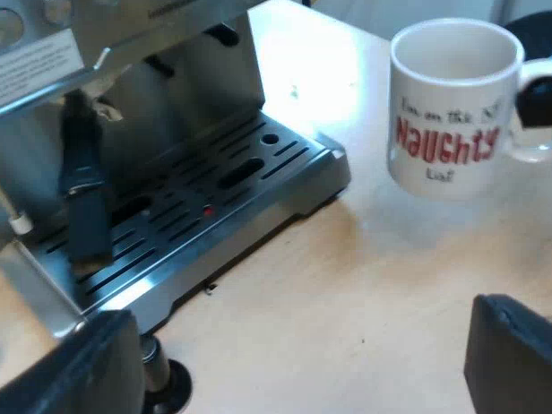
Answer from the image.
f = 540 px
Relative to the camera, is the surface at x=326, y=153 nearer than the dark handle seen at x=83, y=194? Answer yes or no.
No.
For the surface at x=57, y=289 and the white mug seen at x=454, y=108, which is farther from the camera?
surface at x=57, y=289
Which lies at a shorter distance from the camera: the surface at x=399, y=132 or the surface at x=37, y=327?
surface at x=399, y=132
